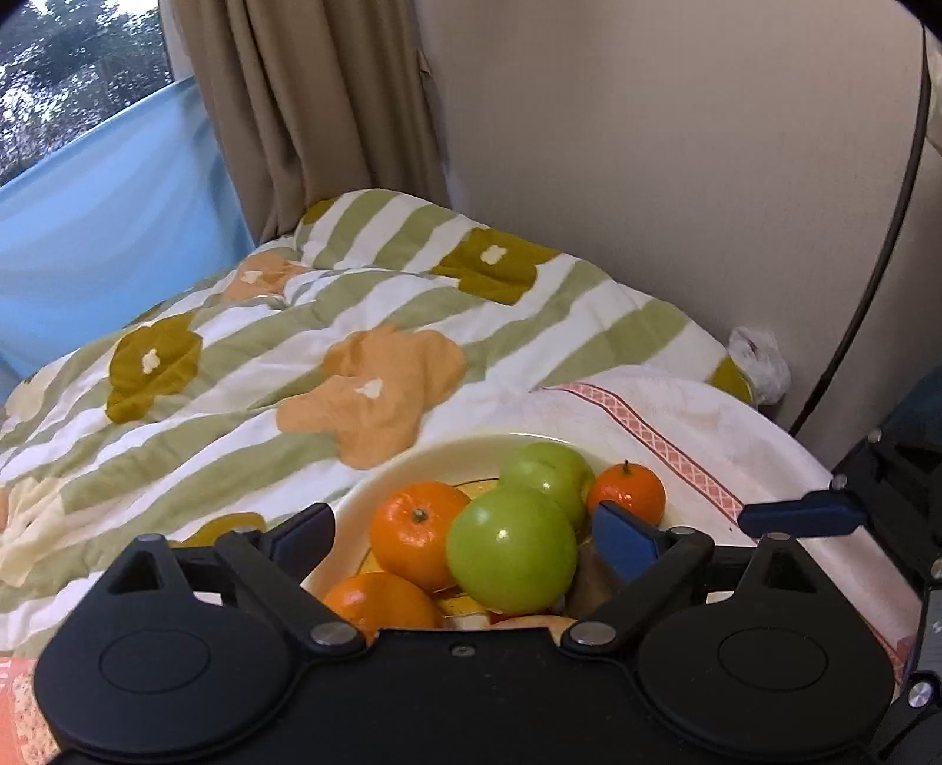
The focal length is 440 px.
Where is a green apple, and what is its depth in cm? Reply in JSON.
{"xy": [511, 554], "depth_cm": 16.6}
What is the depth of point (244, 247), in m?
1.21
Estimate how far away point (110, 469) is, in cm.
53.3
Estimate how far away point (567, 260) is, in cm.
71.1
